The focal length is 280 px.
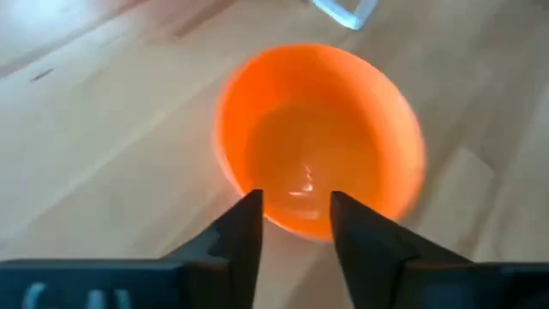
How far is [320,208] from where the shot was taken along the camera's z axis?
18.2 centimetres

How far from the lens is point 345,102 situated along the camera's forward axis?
192mm

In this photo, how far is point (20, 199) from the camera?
0.500ft

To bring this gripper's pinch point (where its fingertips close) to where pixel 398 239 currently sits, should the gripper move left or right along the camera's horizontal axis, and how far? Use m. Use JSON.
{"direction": "right", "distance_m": 0.020}

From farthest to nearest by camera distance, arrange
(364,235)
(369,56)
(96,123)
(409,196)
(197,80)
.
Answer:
(369,56) → (197,80) → (96,123) → (409,196) → (364,235)

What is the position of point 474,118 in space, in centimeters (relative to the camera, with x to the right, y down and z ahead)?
(17.2, -3.4, 23.9)

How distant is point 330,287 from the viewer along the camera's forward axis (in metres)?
0.17

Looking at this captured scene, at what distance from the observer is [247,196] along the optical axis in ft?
0.32

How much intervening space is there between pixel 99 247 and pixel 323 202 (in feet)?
0.44

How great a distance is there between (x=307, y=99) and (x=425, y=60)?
136mm

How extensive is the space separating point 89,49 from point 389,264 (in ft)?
0.74

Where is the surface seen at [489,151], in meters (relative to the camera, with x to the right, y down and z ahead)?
(0.177, -0.005, 0.229)

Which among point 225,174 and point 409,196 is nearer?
point 409,196

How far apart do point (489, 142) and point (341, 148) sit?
138mm

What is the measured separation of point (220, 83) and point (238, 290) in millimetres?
167

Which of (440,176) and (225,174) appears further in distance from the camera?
(440,176)

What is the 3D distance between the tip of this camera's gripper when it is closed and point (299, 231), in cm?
3.5

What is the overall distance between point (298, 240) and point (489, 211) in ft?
0.50

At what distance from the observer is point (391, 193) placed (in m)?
0.17

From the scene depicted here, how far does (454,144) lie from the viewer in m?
0.22

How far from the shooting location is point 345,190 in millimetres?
187

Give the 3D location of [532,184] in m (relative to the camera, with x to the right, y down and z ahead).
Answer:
(0.209, 0.022, 0.225)

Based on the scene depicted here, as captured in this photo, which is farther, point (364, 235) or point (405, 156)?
point (405, 156)

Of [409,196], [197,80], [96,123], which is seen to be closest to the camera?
[409,196]

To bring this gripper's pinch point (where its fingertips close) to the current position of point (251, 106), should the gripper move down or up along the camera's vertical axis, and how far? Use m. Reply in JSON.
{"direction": "up", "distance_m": 0.052}

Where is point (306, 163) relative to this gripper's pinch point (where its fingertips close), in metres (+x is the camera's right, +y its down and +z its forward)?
(0.010, -0.015, 0.079)

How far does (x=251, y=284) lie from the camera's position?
82 millimetres
